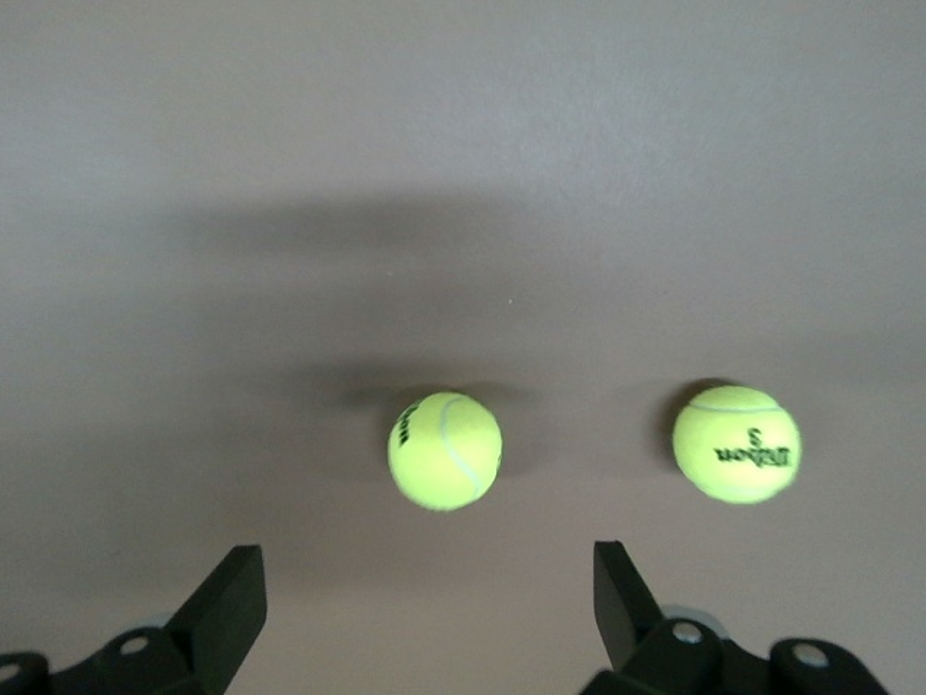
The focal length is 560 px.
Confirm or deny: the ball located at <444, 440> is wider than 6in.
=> no
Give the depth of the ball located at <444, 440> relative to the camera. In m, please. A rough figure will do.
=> The camera is 0.30m from the ball located at <444, 440>.
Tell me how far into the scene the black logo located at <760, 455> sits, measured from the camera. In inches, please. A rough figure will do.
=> It's 12in away.
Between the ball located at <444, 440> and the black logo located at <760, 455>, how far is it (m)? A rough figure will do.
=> Approximately 0.17m.
